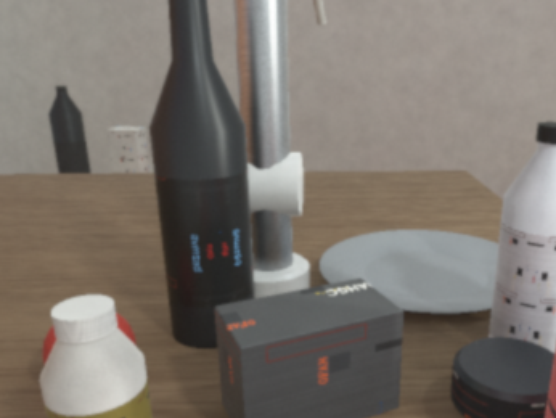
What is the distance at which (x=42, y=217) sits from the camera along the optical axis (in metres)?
0.890

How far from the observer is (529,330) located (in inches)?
16.87

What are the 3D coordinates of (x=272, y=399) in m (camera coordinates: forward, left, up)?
(0.358, 0.003, -0.122)

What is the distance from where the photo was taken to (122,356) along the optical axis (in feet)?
1.025

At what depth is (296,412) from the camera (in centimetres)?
36.8

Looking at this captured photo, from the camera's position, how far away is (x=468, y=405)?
0.373m

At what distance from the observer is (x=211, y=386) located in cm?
44.3

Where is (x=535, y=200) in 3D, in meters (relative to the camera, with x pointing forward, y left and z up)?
(0.406, -0.194, 0.007)

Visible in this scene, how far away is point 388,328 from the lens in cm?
37.6

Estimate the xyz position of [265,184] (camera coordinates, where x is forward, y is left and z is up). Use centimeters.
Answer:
(53.8, 1.0, 2.3)

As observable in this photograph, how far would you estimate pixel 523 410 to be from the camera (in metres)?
0.348

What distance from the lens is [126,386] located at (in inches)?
12.14
